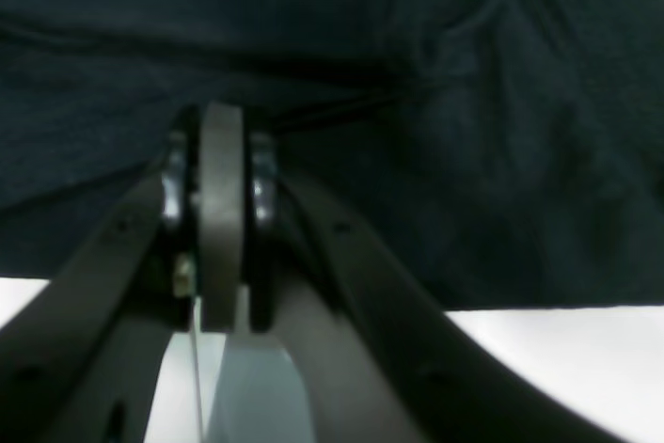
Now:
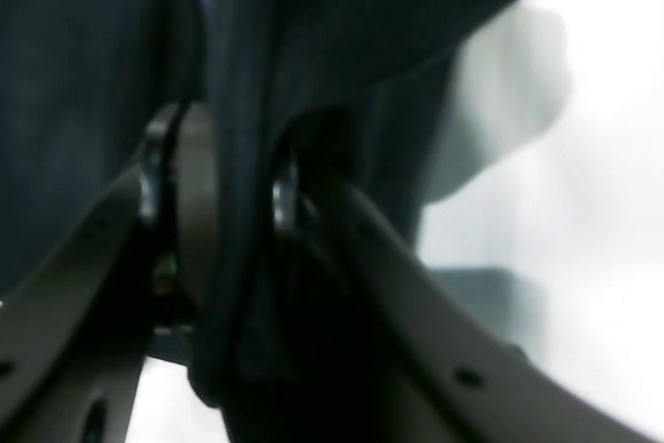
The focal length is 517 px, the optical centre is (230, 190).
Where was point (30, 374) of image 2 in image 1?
on the gripper
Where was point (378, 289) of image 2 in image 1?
on the gripper
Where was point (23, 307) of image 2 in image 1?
on the gripper
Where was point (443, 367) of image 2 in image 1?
on the gripper
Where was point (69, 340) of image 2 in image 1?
on the gripper
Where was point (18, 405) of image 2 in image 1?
on the gripper
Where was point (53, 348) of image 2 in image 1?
on the gripper
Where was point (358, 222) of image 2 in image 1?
on the gripper
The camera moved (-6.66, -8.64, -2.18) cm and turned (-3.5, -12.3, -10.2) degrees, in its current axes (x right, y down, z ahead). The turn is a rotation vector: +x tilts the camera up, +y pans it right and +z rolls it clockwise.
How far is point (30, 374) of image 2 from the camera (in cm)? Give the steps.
Match in image 1: it moves with the camera, so can't triangulate
Estimated depth ~ 5.6 cm
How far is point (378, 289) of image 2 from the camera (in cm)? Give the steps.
Match in image 1: it moves with the camera, so can't triangulate
Estimated depth ~ 7.0 cm
